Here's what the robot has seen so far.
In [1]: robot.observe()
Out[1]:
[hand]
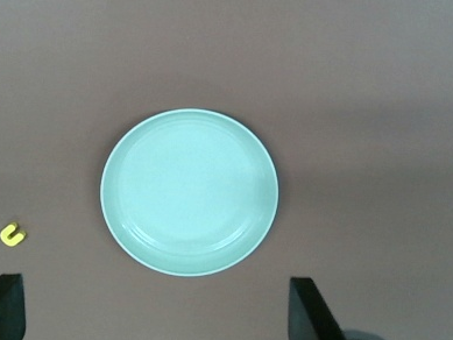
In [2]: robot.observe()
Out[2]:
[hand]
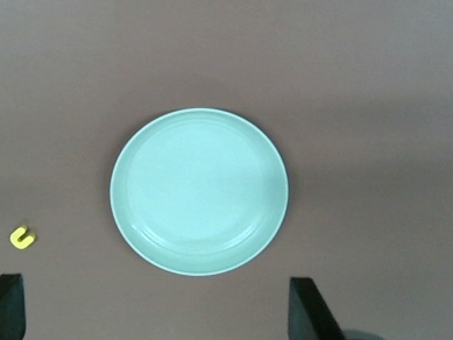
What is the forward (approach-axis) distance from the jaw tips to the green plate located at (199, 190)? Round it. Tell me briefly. Still 35 centimetres.
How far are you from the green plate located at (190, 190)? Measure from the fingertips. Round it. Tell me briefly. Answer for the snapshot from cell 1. 36 centimetres in a straight line.
